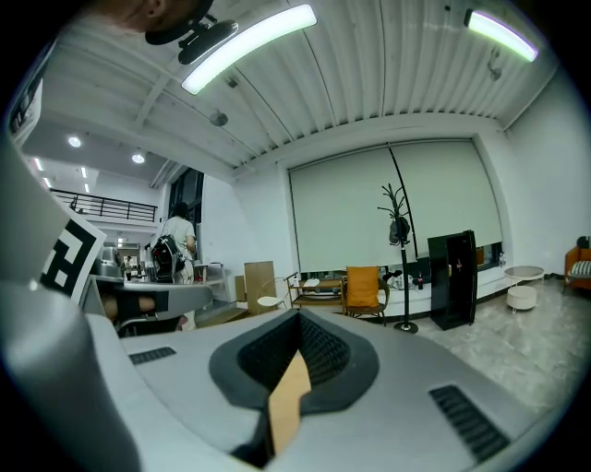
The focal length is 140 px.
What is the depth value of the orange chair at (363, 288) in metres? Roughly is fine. About 1.5 m
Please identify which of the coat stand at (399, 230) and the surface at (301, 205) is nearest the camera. The coat stand at (399, 230)
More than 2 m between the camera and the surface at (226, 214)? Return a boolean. True
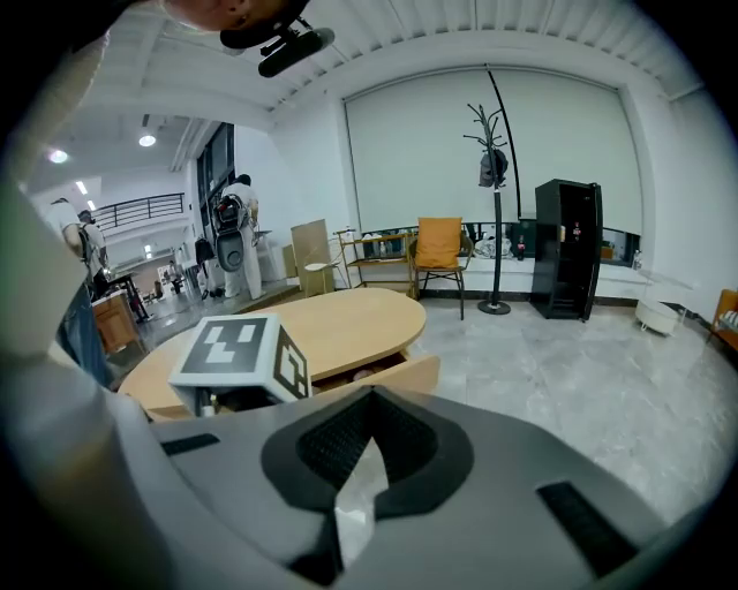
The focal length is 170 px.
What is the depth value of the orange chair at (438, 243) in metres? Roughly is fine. About 1.4 m
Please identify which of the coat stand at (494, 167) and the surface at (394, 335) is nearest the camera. The surface at (394, 335)
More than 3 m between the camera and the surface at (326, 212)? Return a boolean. False
